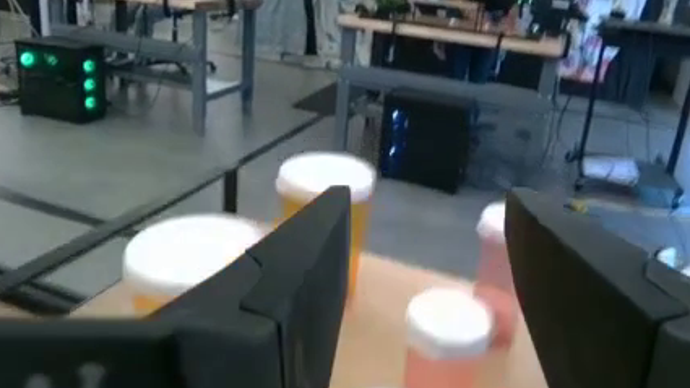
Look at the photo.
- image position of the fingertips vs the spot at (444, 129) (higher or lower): Lower
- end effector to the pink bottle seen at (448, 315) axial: 3.7 cm
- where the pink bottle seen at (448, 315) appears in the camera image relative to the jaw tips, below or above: Below
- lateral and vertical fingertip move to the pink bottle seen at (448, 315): Right: 1.1 cm and down: 6.2 cm
